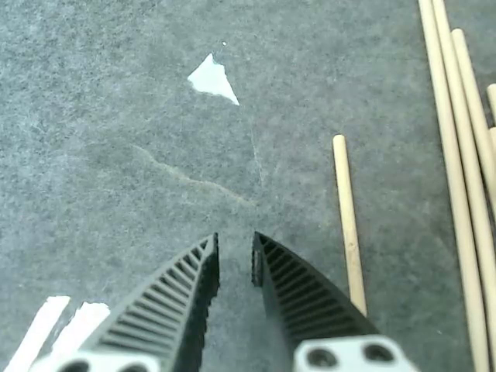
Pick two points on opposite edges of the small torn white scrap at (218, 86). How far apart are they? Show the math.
True size ≈ 2.9 cm
Opposite edges: (198, 66), (237, 105)
Size in the image = sqrt((237 - 198)^2 + (105 - 66)^2) = 55 px
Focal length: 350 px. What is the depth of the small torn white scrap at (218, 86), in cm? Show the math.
Depth = focal length * true size / size in the image = 350 * 2.9 / 55 = 18.5 cm
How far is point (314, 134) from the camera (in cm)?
16.2
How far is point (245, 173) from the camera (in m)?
0.159
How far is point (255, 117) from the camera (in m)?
0.166
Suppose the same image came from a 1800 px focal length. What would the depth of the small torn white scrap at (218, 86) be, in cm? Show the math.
Depth = focal length * true size / size in the image = 1800 * 2.9 / 55 = 94.9 cm
